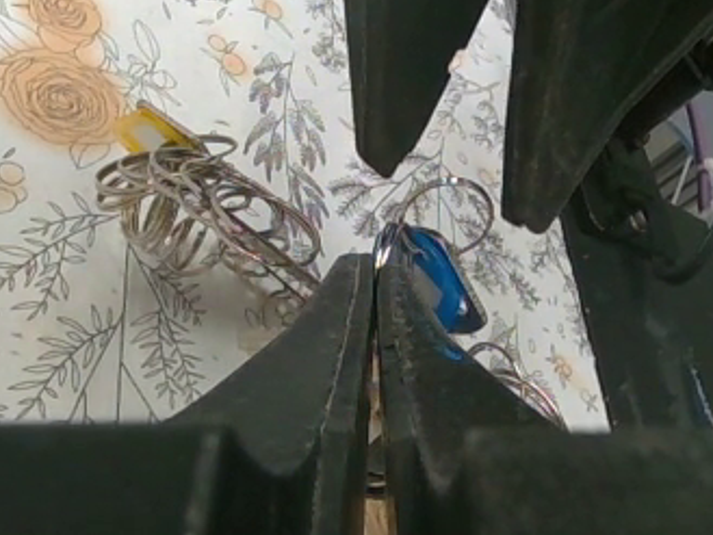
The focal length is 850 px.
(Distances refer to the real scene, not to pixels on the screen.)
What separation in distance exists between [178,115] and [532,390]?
17.0cm

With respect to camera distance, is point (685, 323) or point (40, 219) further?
point (685, 323)

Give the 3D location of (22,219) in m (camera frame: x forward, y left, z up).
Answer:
(0.249, 0.097, 0.014)

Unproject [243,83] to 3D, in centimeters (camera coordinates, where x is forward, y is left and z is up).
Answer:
(33.3, 4.5, 7.3)

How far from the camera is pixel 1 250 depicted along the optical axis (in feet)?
0.791

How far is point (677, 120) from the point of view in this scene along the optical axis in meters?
0.556

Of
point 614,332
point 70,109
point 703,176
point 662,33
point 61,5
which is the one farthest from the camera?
point 703,176

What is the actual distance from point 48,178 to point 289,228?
84mm

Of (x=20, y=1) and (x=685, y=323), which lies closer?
(x=20, y=1)

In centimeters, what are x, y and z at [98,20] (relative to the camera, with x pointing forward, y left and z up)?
(30.6, 9.5, 9.1)

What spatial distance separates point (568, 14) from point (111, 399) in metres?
0.165

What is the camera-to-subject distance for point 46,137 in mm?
268

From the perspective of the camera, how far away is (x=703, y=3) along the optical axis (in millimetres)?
151

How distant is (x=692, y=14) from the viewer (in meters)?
0.151

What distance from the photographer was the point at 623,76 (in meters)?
0.151

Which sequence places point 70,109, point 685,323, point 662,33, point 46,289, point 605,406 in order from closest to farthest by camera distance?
point 662,33
point 46,289
point 70,109
point 605,406
point 685,323

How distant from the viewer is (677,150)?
1.747 feet

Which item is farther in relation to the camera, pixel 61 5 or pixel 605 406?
pixel 605 406

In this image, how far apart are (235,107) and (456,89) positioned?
13.8 centimetres

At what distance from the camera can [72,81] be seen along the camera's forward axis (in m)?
0.285

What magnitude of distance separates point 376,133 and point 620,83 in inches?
1.88

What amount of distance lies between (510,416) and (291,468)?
4.1cm

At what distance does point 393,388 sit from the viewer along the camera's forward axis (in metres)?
0.090
